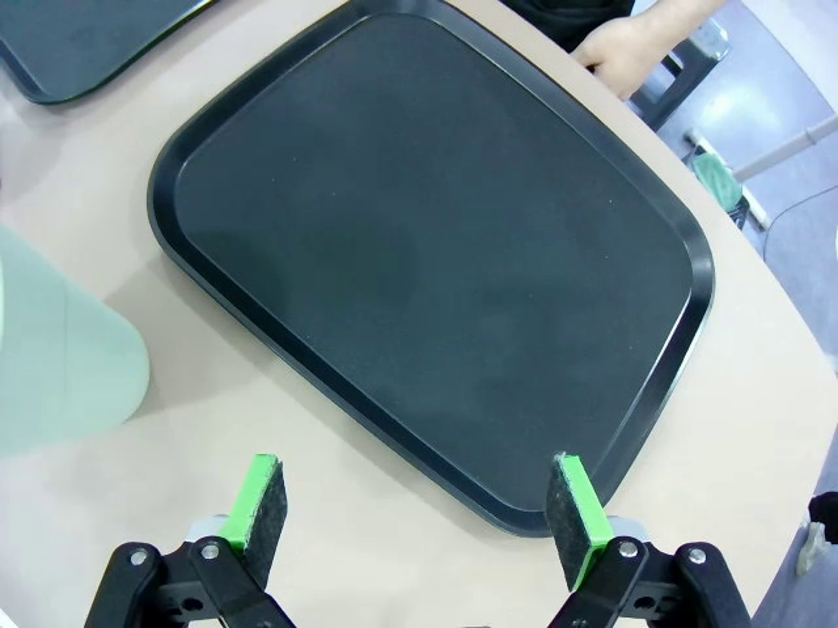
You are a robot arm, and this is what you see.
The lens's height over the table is 10.3 inches.
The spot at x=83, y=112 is 0.0 inches above the table.
